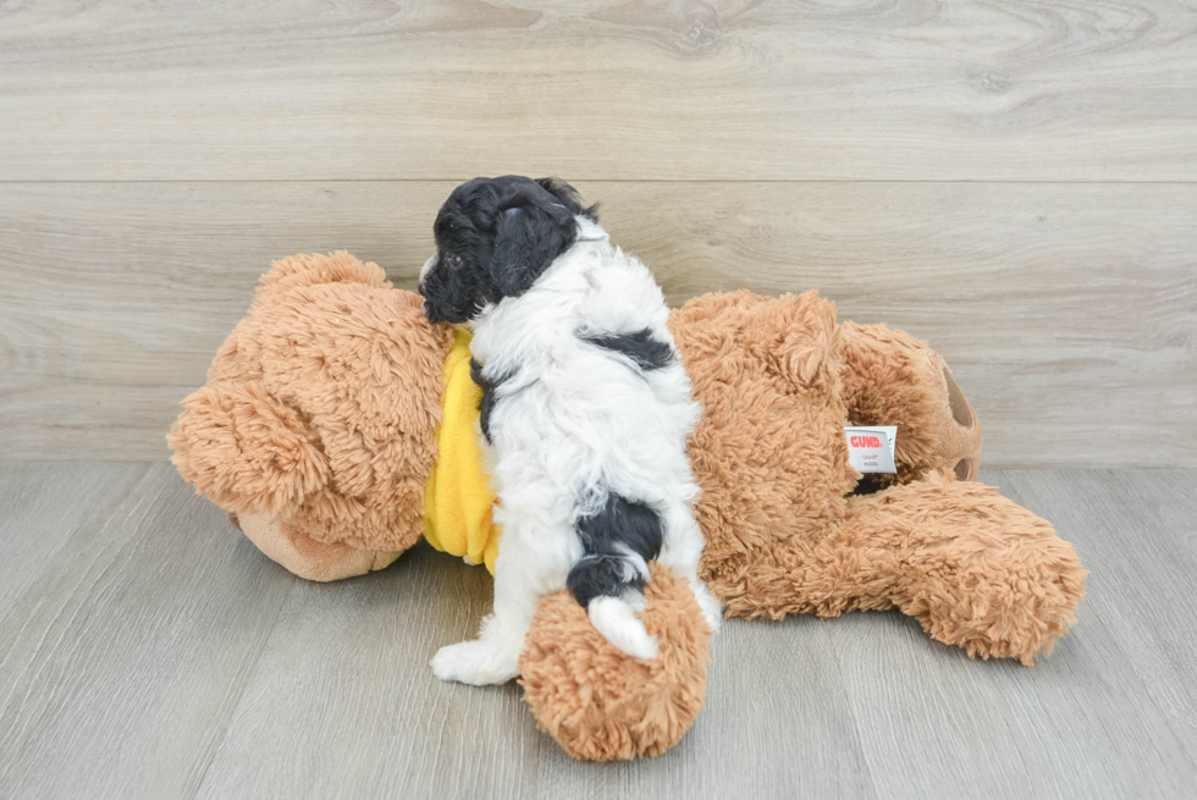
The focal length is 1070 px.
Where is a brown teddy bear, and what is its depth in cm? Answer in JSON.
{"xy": [755, 458], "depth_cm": 55.9}
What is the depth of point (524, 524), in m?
0.502
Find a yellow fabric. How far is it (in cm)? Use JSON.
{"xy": [461, 470], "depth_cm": 55.3}
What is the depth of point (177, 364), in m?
0.706
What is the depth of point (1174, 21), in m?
0.613
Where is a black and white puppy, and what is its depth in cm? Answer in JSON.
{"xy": [567, 414], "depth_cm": 50.2}
